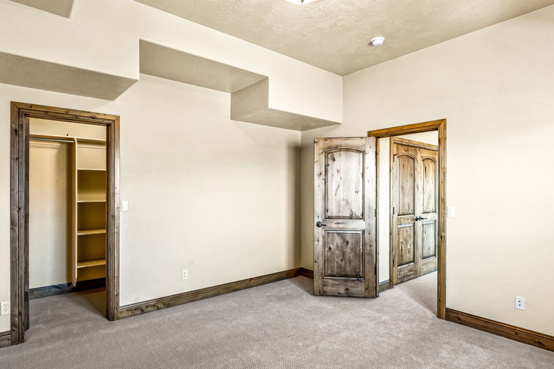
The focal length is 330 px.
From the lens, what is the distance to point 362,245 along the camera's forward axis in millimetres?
4323

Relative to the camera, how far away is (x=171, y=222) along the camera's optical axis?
385 cm

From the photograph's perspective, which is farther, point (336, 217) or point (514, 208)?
point (336, 217)

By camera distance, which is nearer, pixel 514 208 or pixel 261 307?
pixel 514 208

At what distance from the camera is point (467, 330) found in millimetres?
3250

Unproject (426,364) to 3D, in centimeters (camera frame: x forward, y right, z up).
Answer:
(255, 117, -142)

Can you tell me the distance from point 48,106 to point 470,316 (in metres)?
4.63

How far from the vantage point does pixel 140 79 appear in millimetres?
3681

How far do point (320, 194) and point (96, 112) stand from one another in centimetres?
283

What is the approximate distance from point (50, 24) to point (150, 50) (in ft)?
2.69

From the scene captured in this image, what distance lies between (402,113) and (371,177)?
867 millimetres

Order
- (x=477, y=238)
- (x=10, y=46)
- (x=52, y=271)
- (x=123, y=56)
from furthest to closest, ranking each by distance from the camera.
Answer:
1. (x=52, y=271)
2. (x=477, y=238)
3. (x=123, y=56)
4. (x=10, y=46)

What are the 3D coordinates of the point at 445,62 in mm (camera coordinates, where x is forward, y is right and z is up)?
(3667, 1817, 1314)

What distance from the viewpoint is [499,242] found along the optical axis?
3233 mm

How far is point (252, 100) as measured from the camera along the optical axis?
162 inches

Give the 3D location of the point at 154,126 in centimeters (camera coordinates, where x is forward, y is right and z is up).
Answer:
(373, -142, 66)

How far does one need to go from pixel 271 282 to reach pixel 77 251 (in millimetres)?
2761

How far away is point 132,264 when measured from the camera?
3.51 meters

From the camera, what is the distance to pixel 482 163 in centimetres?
335

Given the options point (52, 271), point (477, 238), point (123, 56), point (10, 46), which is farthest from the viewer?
point (52, 271)

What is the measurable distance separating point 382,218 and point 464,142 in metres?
1.58

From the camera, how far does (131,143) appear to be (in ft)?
11.6

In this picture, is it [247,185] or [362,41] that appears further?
[247,185]
